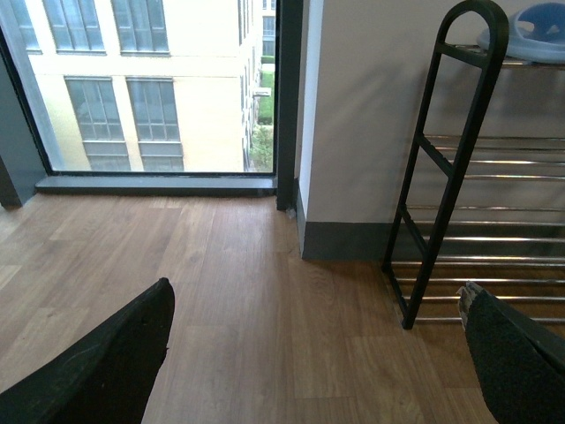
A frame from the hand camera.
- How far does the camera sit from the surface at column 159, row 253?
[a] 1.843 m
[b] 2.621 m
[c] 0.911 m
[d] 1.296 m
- c
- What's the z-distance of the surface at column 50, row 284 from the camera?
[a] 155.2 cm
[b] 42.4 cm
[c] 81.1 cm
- c
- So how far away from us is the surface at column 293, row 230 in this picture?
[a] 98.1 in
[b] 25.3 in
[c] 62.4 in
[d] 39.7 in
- d
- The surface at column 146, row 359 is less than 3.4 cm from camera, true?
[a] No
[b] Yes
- a
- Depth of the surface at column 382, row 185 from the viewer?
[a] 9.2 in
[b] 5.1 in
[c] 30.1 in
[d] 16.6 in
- c
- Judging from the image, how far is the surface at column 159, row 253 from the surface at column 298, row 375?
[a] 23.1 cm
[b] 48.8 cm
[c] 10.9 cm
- b
